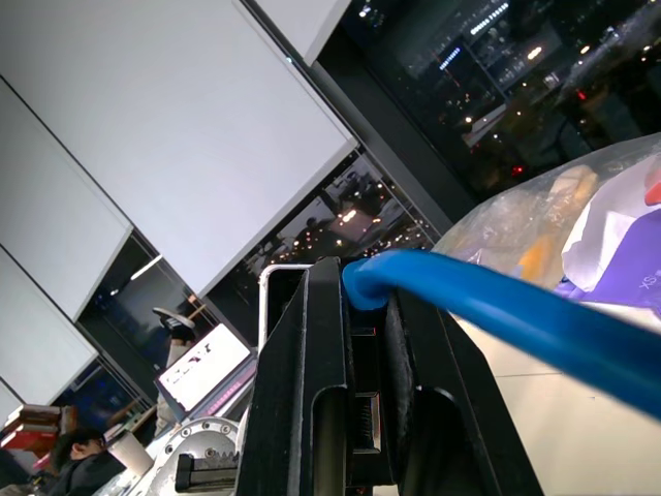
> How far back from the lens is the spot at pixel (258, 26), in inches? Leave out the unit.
42.0
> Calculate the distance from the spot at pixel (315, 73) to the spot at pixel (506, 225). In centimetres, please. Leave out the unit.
77.2
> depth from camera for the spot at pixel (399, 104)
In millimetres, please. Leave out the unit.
1168
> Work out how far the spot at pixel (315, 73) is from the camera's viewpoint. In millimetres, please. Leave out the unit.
1103
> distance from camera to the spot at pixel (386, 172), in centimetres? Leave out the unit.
113.5
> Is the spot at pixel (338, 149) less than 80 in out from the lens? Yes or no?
yes
